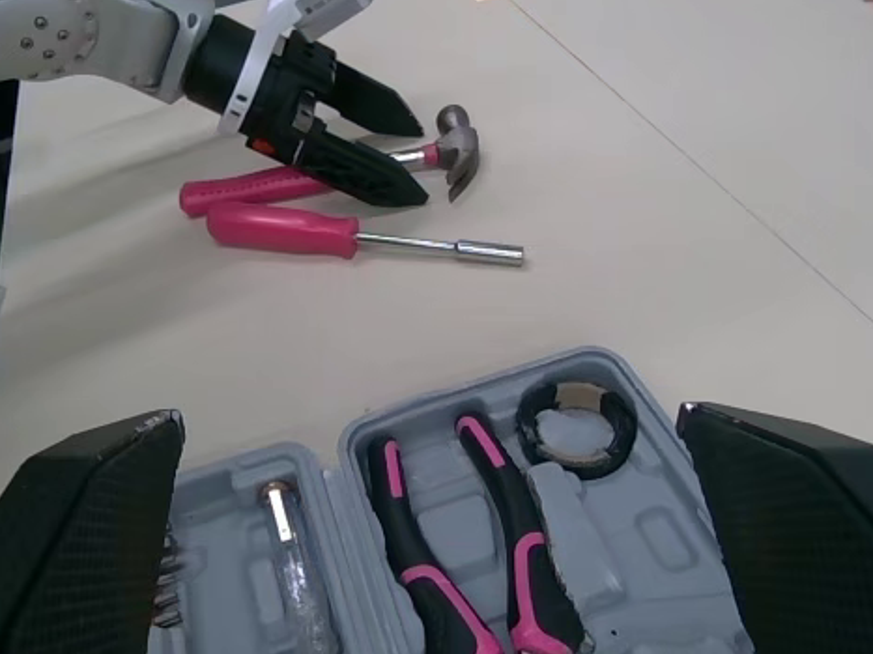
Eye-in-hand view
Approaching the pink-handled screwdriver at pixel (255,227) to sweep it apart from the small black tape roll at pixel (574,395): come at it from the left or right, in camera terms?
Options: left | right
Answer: right
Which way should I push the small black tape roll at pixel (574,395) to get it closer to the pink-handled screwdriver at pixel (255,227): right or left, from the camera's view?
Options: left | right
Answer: left
